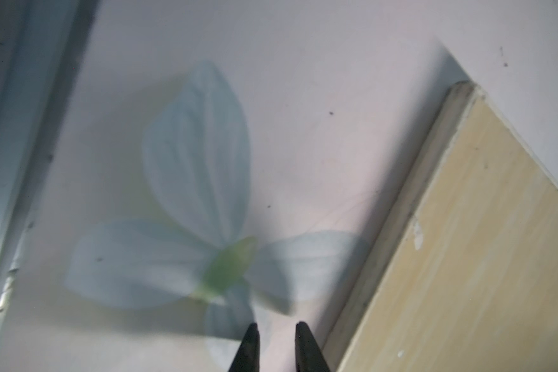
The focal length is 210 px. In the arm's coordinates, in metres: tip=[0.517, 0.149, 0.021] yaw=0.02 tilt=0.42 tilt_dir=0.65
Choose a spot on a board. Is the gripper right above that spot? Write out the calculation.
Board: pixel (468, 303)
Going straight down, the gripper lands at: (273, 316)
Offset right in the image: about 0.128 m
Offset up in the image: about -0.018 m, after correcting for the viewing angle (in raw pixels, the point is above the landing spot)
Image right, in the arm's axes = (cos(yaw), sin(yaw)) = (cos(0.02), sin(0.02)) = (1.000, 0.020)
Image up, in the arm's axes = (-sin(yaw), cos(yaw)) = (-0.020, 1.000)
Move = offset right * image right + offset up * image up = 0.128 * (1.000, 0.020) + (-0.018) * (-0.020, 1.000) = (0.128, -0.015) m
New position = tip + move = (0.517, 0.149) + (0.128, -0.015) = (0.645, 0.134) m
Length of the move = sqrt(0.128^2 + (-0.015)^2) = 0.129 m
Lined up (within 0.02 m)? 0.129 >= 0.02, so no
